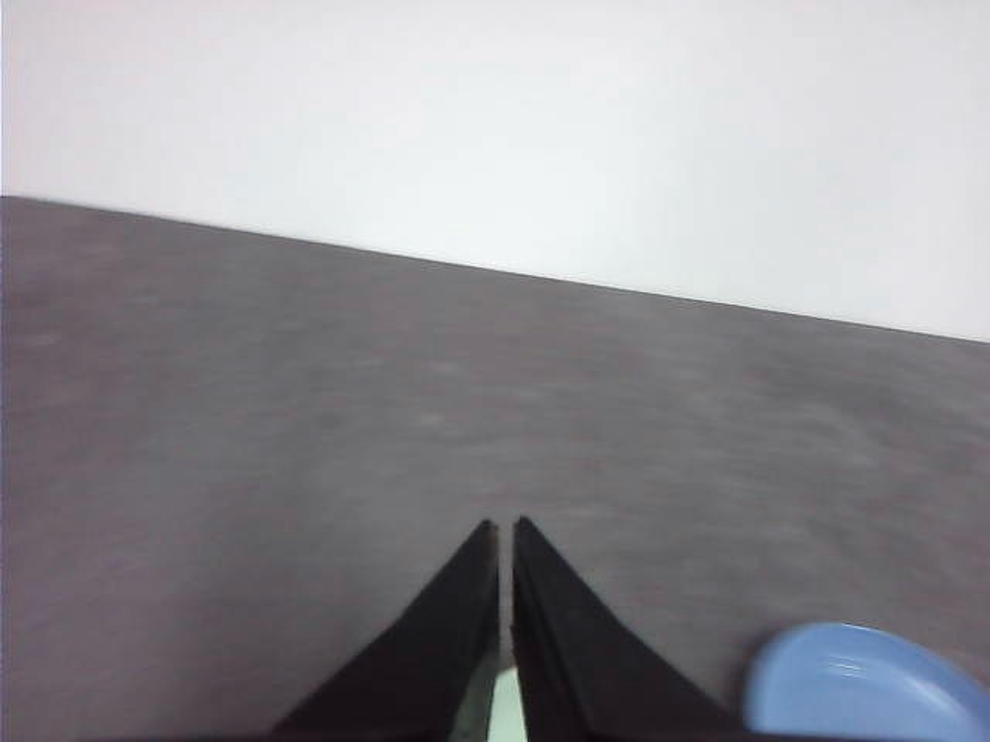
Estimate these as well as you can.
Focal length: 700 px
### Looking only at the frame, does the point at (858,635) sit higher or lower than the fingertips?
lower

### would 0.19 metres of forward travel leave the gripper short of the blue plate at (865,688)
yes

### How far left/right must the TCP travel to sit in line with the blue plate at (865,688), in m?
right: 0.227 metres

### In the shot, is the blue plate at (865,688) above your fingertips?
no

